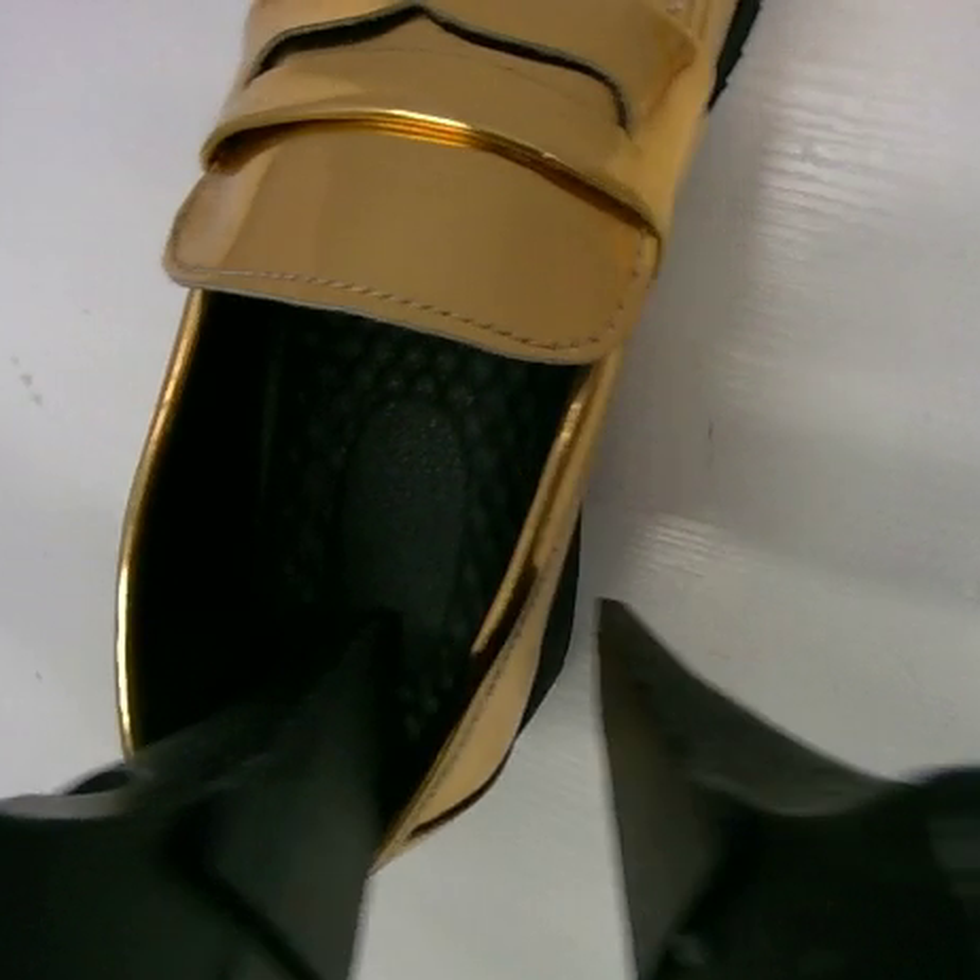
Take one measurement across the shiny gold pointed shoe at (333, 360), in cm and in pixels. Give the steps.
True size ≈ 7.6 cm
Edges: (185, 316), (594, 438)
Apparent size = √((594 − 185)² + (438 − 316)²) = 427 px
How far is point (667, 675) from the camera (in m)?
0.106
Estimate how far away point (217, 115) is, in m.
0.208
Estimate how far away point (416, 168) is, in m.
0.119
